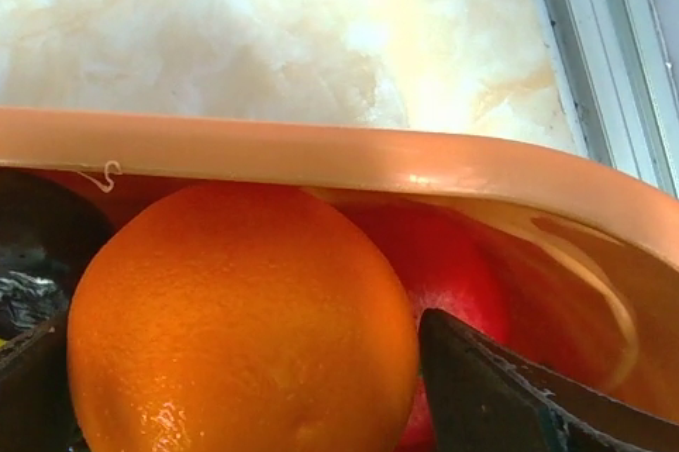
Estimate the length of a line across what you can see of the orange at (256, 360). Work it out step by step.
Real size ≈ 6.9 cm
Edges: (68, 360), (417, 360)
Size in pixels = 417 - 68 = 349 px
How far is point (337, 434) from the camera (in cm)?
11.0
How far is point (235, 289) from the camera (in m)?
0.11
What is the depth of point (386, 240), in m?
0.17
